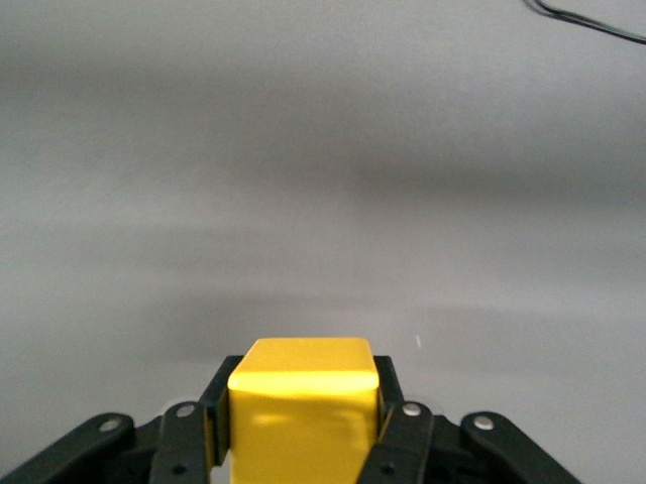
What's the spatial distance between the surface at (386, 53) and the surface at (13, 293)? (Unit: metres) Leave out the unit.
0.369
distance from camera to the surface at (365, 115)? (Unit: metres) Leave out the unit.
0.308
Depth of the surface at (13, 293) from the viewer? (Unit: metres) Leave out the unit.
0.332
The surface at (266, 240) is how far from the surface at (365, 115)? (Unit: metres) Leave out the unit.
0.128
